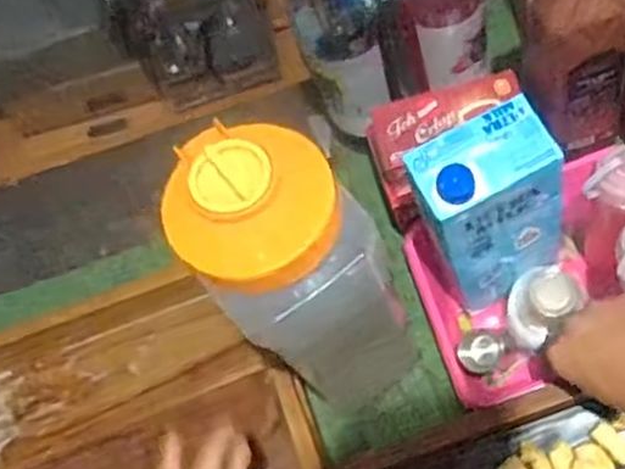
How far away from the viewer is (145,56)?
1858 millimetres

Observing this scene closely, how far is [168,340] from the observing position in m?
0.711

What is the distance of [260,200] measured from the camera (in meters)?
0.447

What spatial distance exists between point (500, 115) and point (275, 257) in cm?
18.9

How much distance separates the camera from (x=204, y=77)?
1864 mm

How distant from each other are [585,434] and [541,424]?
0.037 metres

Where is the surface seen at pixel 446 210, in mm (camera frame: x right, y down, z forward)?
(89, -16, 506)

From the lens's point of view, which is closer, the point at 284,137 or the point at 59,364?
the point at 284,137

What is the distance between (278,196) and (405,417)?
291 millimetres

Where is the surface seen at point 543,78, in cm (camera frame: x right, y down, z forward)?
(18.6, -12.5, 60.8)

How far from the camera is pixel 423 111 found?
0.636 meters

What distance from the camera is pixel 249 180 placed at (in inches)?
17.74

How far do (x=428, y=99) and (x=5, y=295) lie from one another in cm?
43.0

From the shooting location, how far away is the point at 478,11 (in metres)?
0.617

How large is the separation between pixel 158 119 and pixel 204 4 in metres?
0.283

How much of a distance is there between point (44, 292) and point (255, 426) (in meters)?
0.248

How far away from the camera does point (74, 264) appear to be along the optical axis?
80.0cm

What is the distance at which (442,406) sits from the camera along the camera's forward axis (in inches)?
25.74

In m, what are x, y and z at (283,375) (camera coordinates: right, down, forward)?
(-0.018, 0.111, 0.641)
